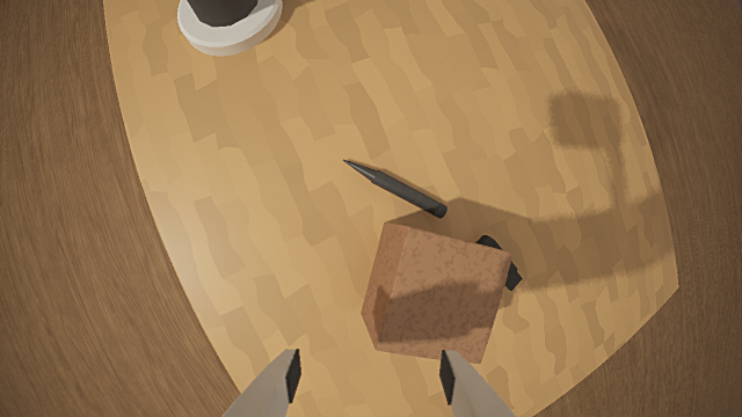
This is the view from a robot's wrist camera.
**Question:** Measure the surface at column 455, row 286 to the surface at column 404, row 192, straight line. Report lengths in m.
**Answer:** 0.09

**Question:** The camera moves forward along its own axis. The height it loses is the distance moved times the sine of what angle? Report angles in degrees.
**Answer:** 82

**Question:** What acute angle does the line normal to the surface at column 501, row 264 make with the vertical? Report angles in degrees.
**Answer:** 0

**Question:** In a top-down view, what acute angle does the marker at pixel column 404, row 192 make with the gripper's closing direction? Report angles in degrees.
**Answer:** 26

